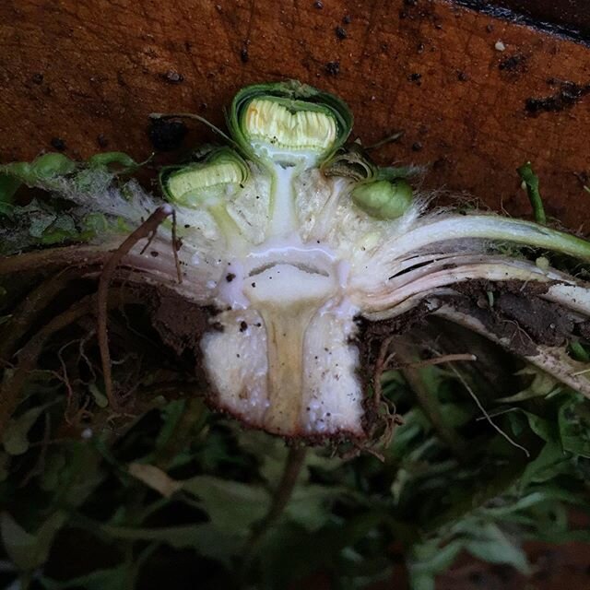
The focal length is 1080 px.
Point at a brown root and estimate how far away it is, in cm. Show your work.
Location: (104, 289)
Endpoints: (110, 405), (156, 209)
Size in pixels = sqrt((156 - 110)^2 + (405 - 209)^2) = 201 px
Physical size: about 2.4 cm
Distance = focal length * physical size / size in pixels = 1080 * 2.4 / 201 = 12.9 cm
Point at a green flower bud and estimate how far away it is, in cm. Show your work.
Location: (288, 122)
Endpoints: (228, 118), (351, 126)
Size in pixels = sqrt((351 - 228)^2 + (126 - 118)^2) = 123 px
Physical size: about 1.5 cm
Distance = focal length * physical size / size in pixels = 1080 * 1.5 / 123 = 13.2 cm
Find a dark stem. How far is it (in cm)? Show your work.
Location: (275, 506)
Endpoints: (239, 578), (303, 447)
Size in pixels = sqrt((303 - 239)^2 + (578 - 447)^2) = 146 px
Physical size: about 2.4 cm
Distance = focal length * physical size / size in pixels = 1080 * 2.4 / 146 = 17.8 cm
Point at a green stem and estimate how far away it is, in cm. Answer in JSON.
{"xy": [533, 192], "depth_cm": 14.0}
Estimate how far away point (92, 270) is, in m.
0.137
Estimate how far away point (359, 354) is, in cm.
13.8
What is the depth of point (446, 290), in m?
0.139
